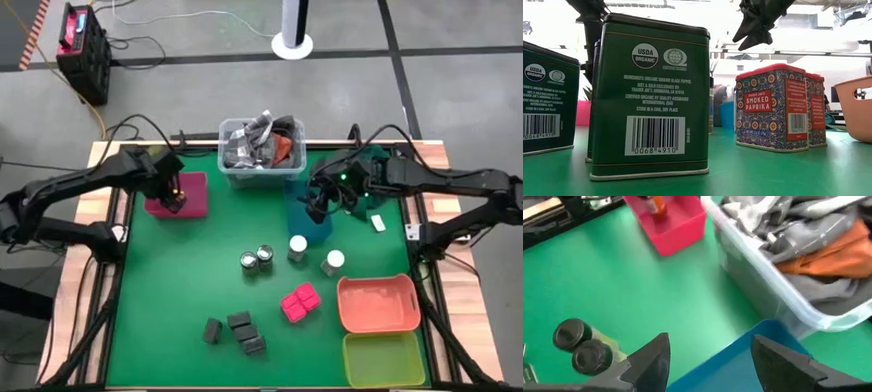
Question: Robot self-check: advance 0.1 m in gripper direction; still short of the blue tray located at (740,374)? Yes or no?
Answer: yes

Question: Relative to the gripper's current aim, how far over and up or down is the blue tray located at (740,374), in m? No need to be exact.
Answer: right: 0.06 m, down: 0.15 m

